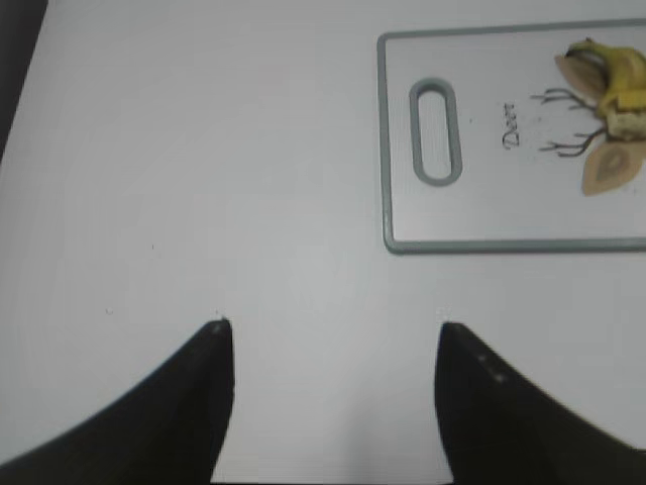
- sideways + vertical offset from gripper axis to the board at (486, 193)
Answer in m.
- right: 0.129 metres; down: 0.047 metres
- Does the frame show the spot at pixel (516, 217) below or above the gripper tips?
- above
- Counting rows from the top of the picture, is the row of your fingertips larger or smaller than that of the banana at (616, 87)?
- larger
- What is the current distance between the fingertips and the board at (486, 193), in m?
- 0.329 metres
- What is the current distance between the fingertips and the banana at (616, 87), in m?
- 0.414 metres
